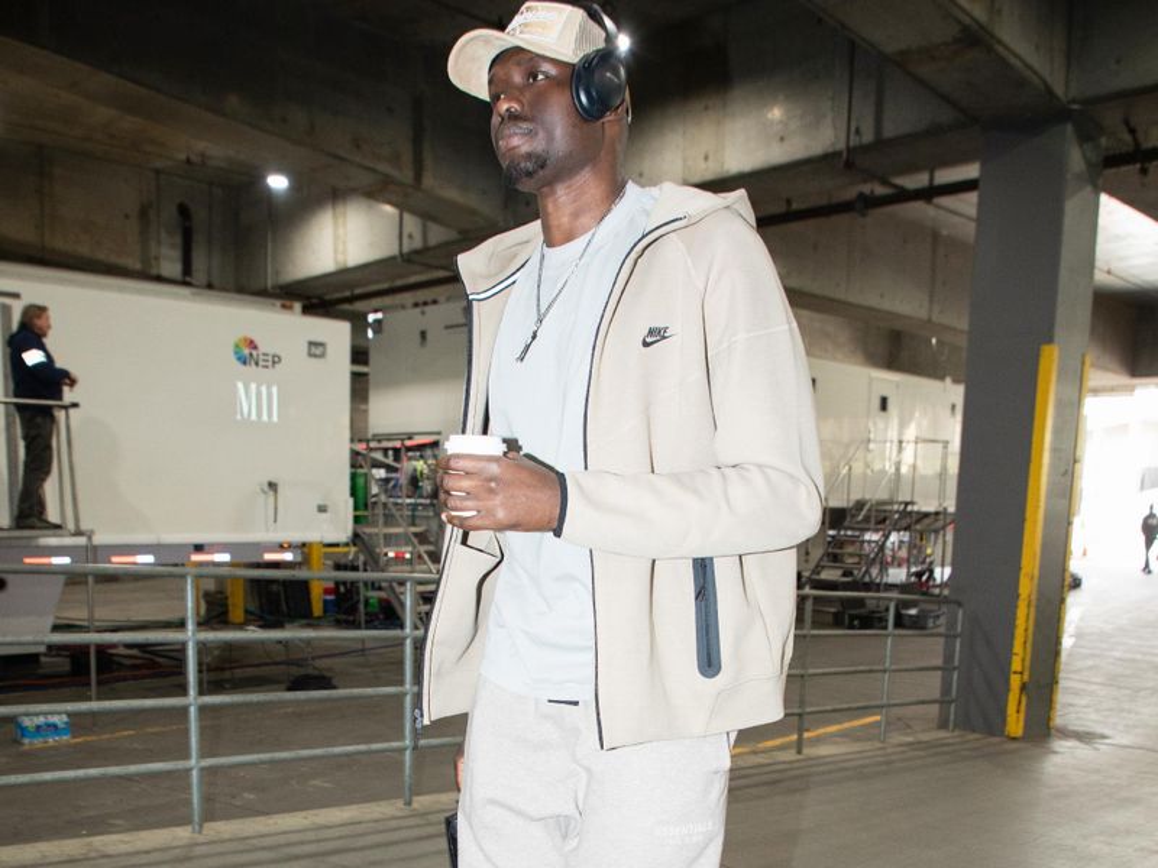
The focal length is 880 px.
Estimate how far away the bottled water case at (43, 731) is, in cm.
605.1
